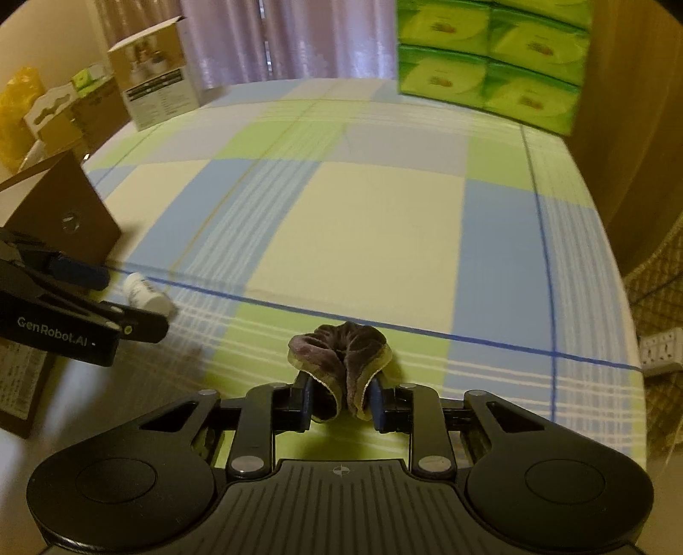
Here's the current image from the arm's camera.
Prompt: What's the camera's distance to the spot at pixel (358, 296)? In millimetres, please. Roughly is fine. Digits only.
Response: 219

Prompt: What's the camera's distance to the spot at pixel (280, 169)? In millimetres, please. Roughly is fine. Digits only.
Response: 314

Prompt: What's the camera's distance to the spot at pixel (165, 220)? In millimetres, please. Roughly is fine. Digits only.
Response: 288

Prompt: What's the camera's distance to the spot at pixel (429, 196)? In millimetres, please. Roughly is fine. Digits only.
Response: 273

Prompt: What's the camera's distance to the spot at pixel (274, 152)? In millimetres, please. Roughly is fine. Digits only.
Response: 335

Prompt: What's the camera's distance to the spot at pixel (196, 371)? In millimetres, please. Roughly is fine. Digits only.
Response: 194

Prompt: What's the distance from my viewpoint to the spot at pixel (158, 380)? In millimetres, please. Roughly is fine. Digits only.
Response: 191

